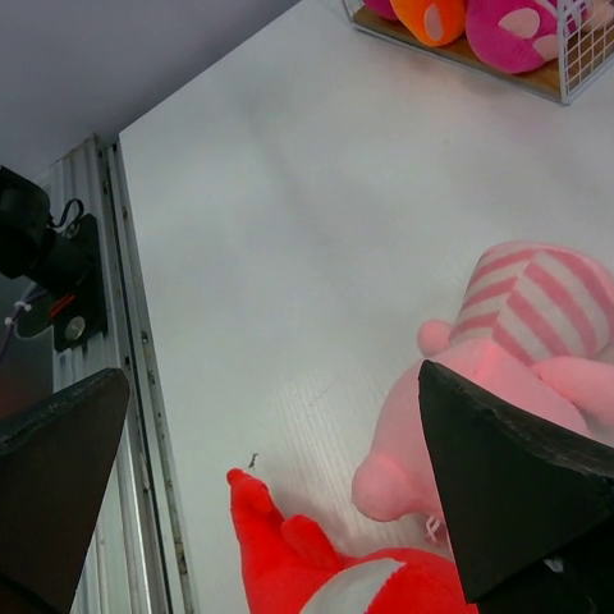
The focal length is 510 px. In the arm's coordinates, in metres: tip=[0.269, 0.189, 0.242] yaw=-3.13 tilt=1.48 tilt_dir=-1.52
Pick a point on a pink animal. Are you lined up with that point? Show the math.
Pink animal: at (540, 310)
Spot straight below the gripper: (405, 499)
Error right in the image ~ 0.092 m
Error up in the image ~ 0.086 m
Image right, in the arm's axes = (cos(yaw), sin(yaw)) = (cos(-3.13), sin(-3.13)) = (-1.000, -0.012)
Image up, in the arm's axes = (-sin(yaw), cos(yaw)) = (0.012, -1.000)
Move = error right * image right + error up * image up = 0.092 * (-1.000, -0.012) + 0.086 * (0.012, -1.000) = (-0.091, -0.087) m
New position = tip + move = (0.269, 0.189) + (-0.091, -0.087) = (0.178, 0.102) m
Length of the move = sqrt((-0.091)**2 + (-0.087)**2) = 0.126 m
Lined up (within 0.02 m)? 0.126 >= 0.02, so no
